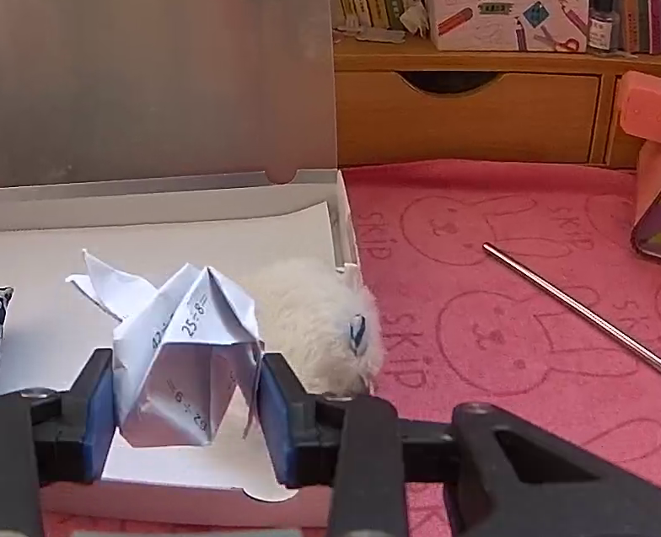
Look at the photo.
Work out how far the point at (x=299, y=42) is from the camera's viewpoint. I need it in metres.
Around 0.38 metres
Depth estimate for the point at (x=519, y=393), please. I need it in metres.
Around 0.29 metres
How far back from the lens is the point at (x=33, y=245) in metres?
Around 0.38 metres
Tell me the distance from the viewpoint to the point at (x=33, y=242). I need it in metres.
Around 0.38 metres
Work out which of the point at (x=315, y=31) and the point at (x=418, y=332) is closer to the camera.
The point at (x=418, y=332)
In this image, is the point at (x=12, y=196) over 0.9 metres away from the camera?
No
How far off is the point at (x=33, y=242) from the point at (x=315, y=31) in metres?
Around 0.23 metres
What is the direct line distance between the point at (x=519, y=393) and the point at (x=418, y=332) in metres?
Around 0.06 metres
